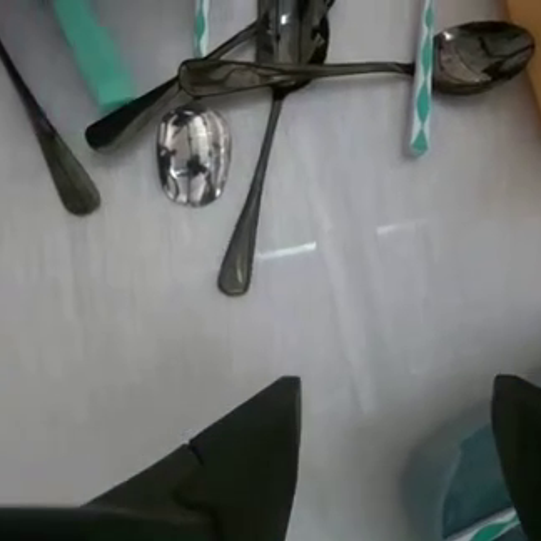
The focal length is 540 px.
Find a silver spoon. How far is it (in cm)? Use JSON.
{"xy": [194, 144], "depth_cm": 27.9}
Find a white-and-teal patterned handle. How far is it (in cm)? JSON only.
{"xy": [424, 57], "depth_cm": 31.3}
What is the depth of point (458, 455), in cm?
24.3
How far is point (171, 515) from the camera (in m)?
0.053
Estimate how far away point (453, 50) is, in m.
0.312
